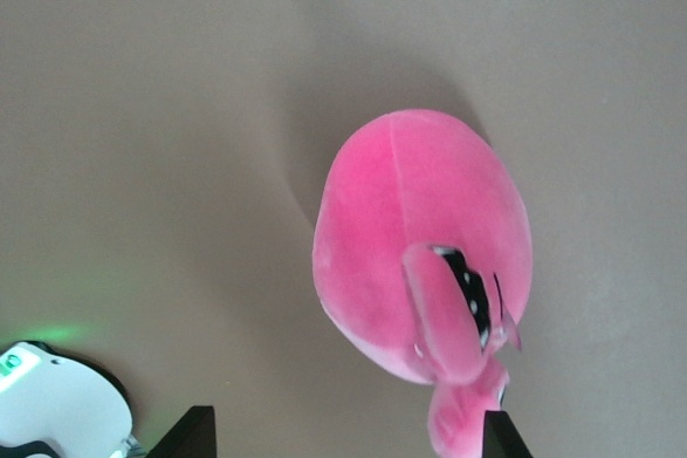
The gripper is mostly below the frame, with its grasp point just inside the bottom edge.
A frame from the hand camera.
<question>Which direction along the image's vertical axis must the gripper shift to point at the pink toy?</question>
<answer>up</answer>
<question>find the forward offset of the pink toy from the fingertips along the gripper's pointing direction</question>
<answer>33 mm</answer>
<question>How far should you strafe to line up with the pink toy?</question>
<answer>right: 29 mm</answer>
